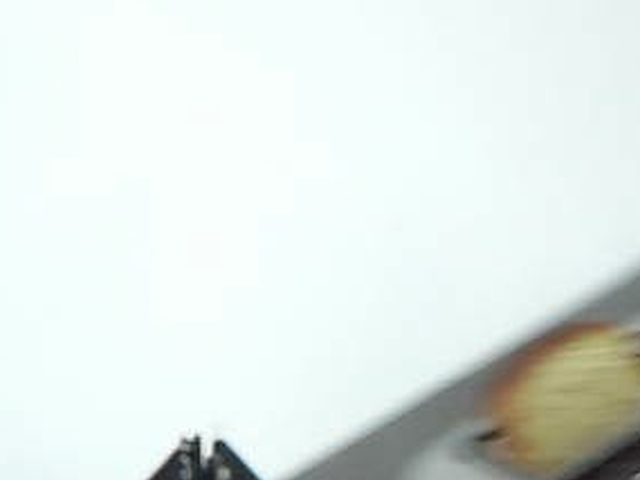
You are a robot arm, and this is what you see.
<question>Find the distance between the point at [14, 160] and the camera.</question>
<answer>802 mm</answer>
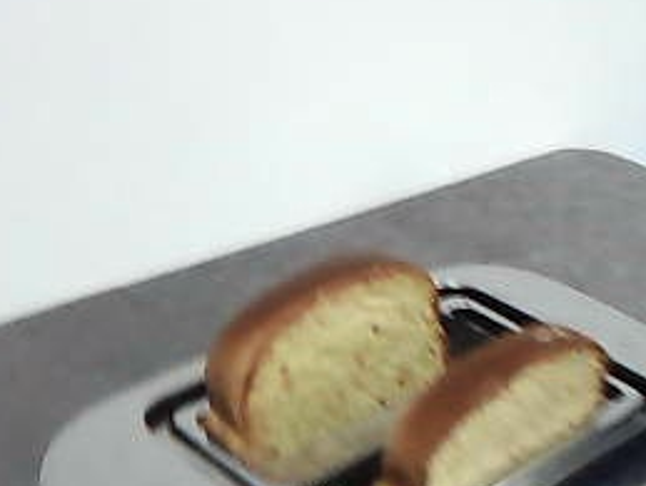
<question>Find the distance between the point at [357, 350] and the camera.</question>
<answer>425 mm</answer>
